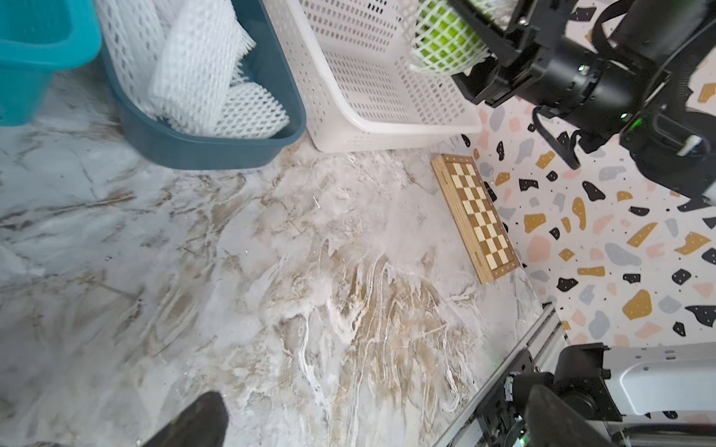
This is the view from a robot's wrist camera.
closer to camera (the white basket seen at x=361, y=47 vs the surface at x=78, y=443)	The surface at x=78, y=443
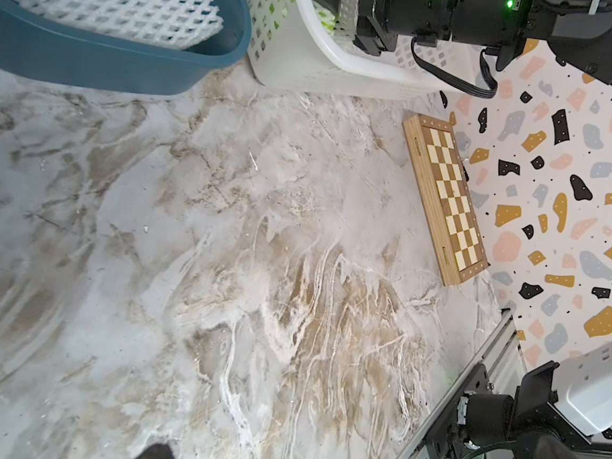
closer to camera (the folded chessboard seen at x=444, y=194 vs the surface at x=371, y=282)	The surface at x=371, y=282
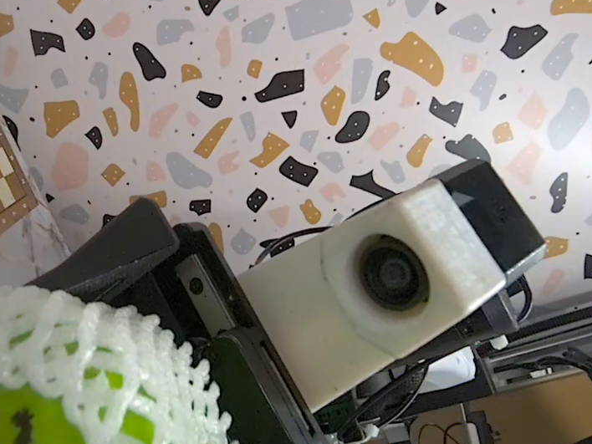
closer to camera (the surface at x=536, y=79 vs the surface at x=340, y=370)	The surface at x=340, y=370
